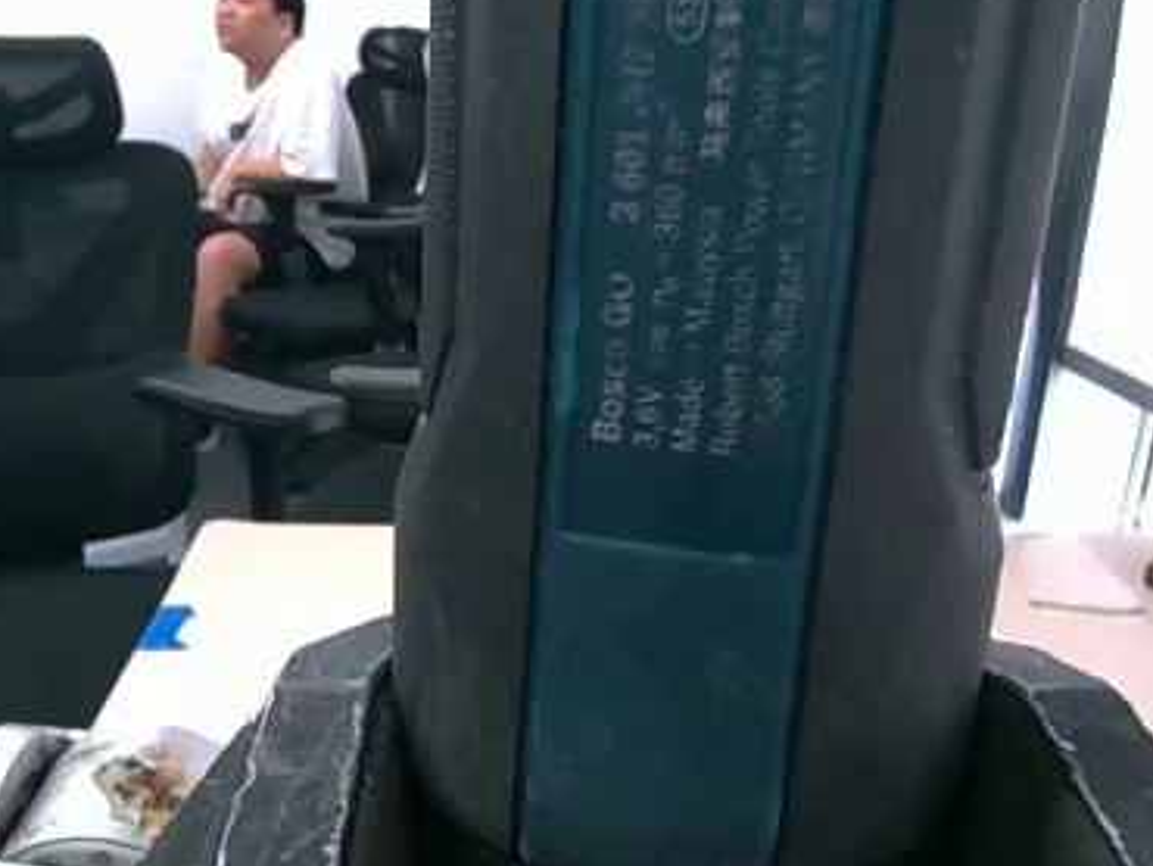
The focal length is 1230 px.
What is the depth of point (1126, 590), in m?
0.625
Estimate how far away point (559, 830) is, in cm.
7.1
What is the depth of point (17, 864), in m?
0.254
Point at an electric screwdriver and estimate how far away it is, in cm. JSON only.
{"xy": [755, 20], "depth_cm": 5.9}
